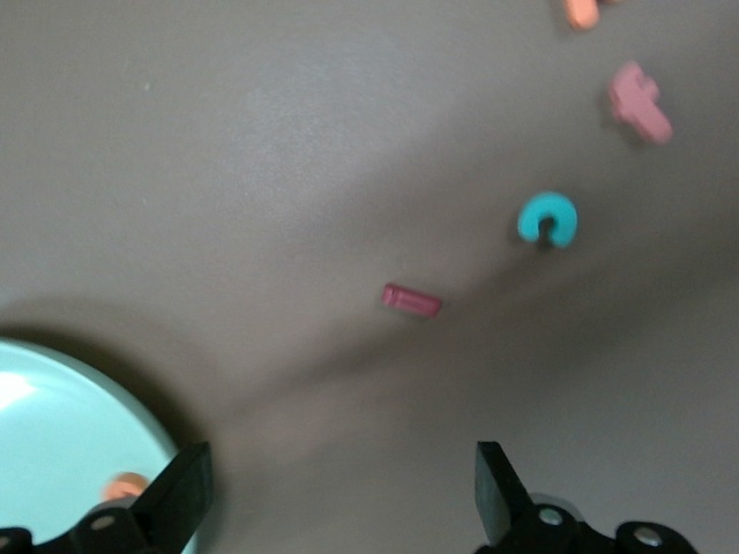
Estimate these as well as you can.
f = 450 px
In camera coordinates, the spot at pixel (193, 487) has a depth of 13 cm.
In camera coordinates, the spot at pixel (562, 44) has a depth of 19 cm.
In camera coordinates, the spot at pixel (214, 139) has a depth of 21 cm.
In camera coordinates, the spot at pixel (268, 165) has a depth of 21 cm.
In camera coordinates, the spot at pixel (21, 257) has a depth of 23 cm.
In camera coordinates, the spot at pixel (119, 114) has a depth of 21 cm.
